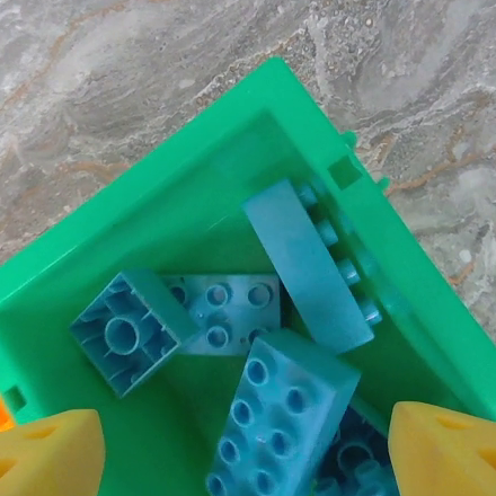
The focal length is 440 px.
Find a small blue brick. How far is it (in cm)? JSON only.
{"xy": [295, 390], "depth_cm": 13.4}
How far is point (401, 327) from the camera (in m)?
0.15
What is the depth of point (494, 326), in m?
0.17
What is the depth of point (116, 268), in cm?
15.0
